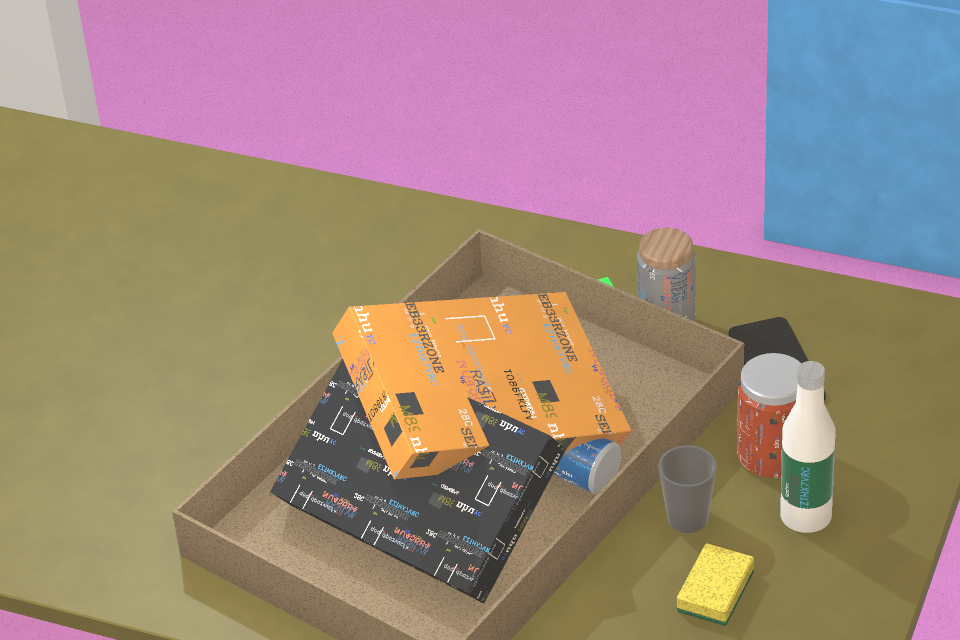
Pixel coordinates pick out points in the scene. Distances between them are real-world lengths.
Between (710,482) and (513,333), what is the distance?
0.30m

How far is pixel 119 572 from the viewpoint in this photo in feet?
10.61

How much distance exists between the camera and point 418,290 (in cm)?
346.9

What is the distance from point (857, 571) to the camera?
3173 millimetres

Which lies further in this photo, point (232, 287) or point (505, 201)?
point (505, 201)

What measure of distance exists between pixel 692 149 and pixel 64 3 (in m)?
1.18

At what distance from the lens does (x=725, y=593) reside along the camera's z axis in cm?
312.4

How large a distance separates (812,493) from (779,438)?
92mm

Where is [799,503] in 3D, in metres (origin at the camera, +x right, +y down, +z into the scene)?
(0.368, 0.212, 3.192)

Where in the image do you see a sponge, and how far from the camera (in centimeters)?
[715, 584], 313.5 centimeters

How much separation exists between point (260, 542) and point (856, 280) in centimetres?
85.4

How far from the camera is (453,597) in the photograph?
317.3 cm

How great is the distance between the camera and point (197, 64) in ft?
17.64

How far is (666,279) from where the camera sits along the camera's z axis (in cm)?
339.0

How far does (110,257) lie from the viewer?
12.007 feet

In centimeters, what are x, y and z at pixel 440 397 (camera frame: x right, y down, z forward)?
(-4.5, 8.9, 317.9)

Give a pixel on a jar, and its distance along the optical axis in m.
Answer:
(765, 411), 3.213 m

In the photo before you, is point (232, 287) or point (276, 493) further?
point (232, 287)

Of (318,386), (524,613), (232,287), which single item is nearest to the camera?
(524,613)
